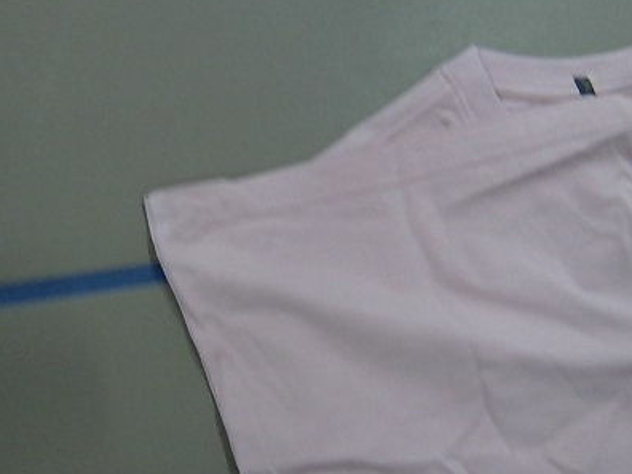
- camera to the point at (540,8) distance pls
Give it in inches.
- 14.2 inches
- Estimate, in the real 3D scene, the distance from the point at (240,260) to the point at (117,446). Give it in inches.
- 3.4 inches
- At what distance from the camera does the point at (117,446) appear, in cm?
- 27.5 centimetres
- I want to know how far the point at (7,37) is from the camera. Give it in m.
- 0.304 metres
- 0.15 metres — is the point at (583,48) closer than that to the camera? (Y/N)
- N
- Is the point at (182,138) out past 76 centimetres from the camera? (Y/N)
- N
